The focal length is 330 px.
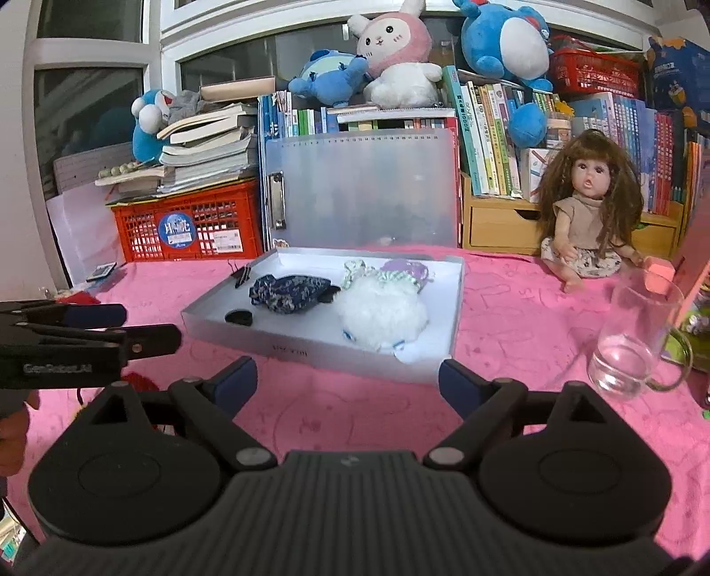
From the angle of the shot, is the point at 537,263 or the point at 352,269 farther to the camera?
the point at 537,263

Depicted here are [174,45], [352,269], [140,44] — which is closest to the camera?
[352,269]

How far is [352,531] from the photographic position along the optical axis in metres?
0.038

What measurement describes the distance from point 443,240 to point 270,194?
30.9 cm

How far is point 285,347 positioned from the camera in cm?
30.8

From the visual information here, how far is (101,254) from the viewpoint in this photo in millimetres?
598

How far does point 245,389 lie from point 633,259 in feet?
1.870

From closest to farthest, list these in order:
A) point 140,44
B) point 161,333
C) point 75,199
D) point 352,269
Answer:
point 161,333 < point 352,269 < point 75,199 < point 140,44

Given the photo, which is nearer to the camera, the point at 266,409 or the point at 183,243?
the point at 266,409

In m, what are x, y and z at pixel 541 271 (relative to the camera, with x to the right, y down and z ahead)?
(0.297, -0.016, 0.459)

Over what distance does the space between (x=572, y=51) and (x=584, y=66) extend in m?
0.039

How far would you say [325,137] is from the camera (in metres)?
0.523

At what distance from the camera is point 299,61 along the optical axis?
0.715 m

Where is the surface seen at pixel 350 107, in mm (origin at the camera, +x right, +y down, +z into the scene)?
(-2, -313, 533)

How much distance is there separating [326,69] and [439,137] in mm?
262

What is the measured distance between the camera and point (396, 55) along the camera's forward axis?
52.6 cm

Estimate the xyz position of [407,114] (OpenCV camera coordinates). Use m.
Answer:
(0.096, -0.288, 0.511)

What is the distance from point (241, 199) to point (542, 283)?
52.2cm

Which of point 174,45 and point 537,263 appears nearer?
point 537,263

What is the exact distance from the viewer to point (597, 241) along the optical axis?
41.9cm

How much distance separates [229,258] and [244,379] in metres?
0.552

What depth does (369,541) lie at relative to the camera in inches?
1.42

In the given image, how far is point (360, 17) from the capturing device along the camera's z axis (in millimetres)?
573
